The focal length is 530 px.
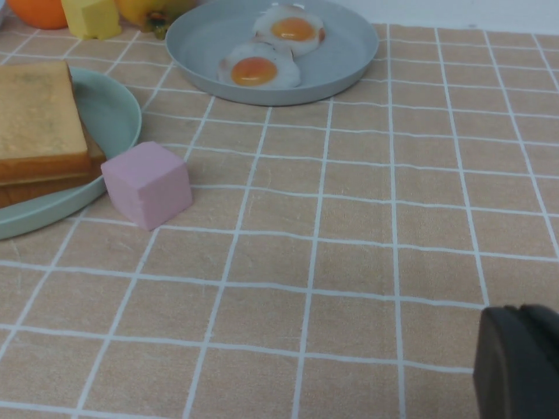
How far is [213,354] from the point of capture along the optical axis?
0.856 feet

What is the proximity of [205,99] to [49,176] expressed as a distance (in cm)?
15.3

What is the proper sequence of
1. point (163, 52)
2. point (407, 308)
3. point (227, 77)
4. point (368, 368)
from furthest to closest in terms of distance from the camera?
point (163, 52), point (227, 77), point (407, 308), point (368, 368)

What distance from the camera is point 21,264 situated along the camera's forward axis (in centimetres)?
30.7

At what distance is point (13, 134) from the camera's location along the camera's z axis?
329 millimetres

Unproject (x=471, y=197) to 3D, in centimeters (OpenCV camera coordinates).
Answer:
(12.7, -0.8, 34.4)

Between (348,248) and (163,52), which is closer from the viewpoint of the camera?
(348,248)

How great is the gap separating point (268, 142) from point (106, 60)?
19.5 centimetres

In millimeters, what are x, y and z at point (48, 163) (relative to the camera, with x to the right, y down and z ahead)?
(-136, -27, 322)

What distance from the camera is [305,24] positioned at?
20.11 inches

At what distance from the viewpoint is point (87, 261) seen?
0.309 metres

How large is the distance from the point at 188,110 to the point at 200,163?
7.2 centimetres

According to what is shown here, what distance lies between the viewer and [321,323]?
10.76 inches

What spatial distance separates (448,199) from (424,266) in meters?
0.064

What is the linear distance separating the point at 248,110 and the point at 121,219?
14.5 centimetres

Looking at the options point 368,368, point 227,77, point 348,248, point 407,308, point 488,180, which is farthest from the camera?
point 227,77

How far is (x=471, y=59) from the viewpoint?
486 mm

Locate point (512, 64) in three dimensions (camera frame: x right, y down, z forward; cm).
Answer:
(21.3, -13.2, 47.7)

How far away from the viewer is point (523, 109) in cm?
42.2

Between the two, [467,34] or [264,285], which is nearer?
[264,285]

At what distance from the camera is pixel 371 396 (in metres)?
0.243

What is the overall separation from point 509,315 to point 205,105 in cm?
36.5
